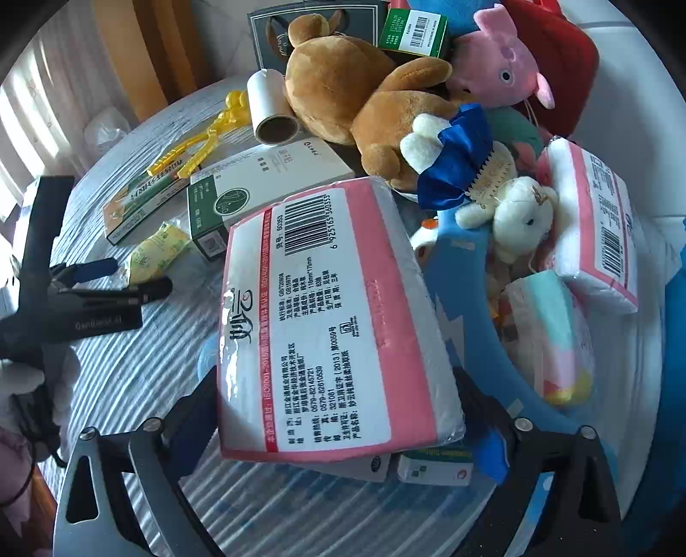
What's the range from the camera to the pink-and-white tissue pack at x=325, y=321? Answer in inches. 4in
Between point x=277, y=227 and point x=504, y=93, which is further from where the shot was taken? Point x=504, y=93
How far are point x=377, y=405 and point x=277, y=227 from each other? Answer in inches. 3in
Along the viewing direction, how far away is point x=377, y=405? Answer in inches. 3in
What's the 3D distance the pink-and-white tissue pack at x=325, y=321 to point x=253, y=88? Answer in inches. 11in
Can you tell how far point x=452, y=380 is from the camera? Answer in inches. 3in
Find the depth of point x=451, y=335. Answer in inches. 5in
